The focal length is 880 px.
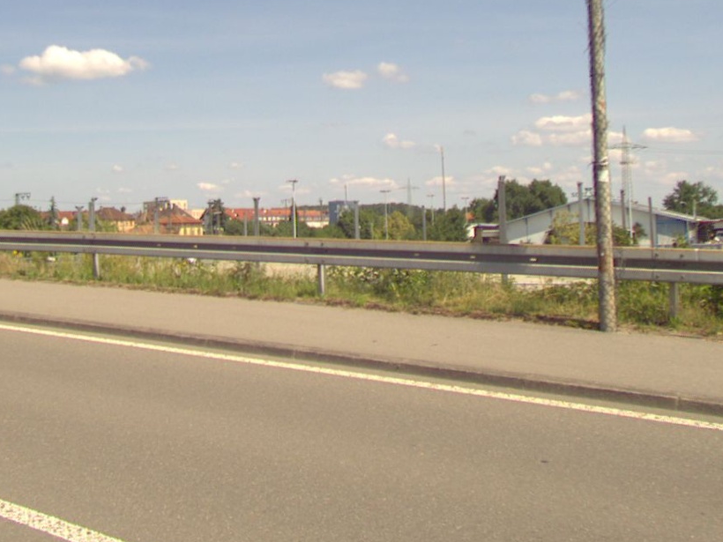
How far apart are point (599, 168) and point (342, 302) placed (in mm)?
3566

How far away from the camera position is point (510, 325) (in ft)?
29.7

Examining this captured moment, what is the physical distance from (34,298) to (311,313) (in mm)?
4060

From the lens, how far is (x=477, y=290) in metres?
10.5

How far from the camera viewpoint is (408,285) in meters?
11.2

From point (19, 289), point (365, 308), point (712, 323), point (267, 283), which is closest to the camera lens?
point (712, 323)

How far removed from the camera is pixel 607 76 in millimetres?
8481

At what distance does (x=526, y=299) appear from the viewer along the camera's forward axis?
9.93m

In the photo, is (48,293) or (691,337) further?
(48,293)

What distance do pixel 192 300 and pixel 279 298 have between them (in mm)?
1193

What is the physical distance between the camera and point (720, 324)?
8.81m

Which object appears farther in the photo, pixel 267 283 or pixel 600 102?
pixel 267 283

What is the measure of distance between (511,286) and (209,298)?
12.3 feet

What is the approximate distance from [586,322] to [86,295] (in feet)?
21.6

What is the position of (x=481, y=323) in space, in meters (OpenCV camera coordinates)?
(1.18, 0.50, 9.16)

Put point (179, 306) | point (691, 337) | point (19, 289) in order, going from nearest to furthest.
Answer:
point (691, 337) < point (179, 306) < point (19, 289)

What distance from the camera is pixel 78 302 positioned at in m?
11.0

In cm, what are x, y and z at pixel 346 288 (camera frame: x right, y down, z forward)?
(-21, 21, 1132)

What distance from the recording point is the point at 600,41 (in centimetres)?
841

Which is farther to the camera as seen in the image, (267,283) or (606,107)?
(267,283)

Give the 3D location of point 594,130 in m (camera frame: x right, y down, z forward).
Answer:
(2.17, -1.29, 8.52)

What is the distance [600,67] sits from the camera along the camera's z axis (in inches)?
331

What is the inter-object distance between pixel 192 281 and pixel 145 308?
1.98 meters
